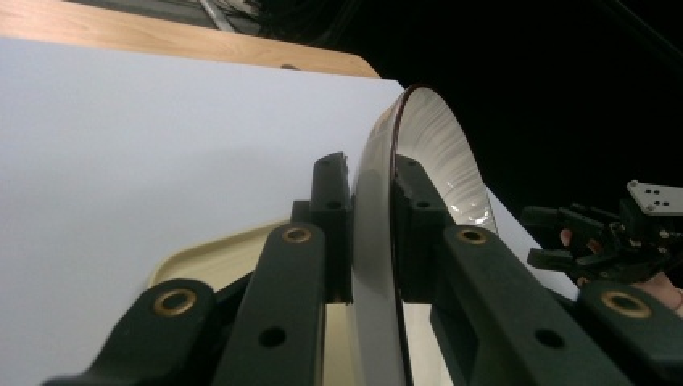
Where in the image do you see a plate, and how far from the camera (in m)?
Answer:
[432, 137], 0.186 metres
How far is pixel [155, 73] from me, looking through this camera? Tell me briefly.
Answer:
Estimated at 0.340 metres.
